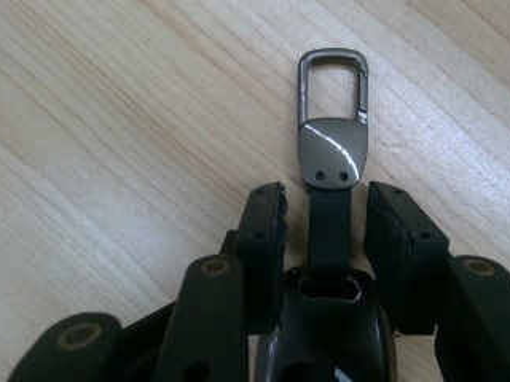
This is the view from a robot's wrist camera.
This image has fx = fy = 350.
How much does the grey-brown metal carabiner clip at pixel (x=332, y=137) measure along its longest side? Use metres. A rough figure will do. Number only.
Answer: 0.04
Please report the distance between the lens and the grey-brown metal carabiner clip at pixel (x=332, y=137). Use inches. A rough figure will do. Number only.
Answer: 4
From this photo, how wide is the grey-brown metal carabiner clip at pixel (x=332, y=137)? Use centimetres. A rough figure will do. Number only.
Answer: 2
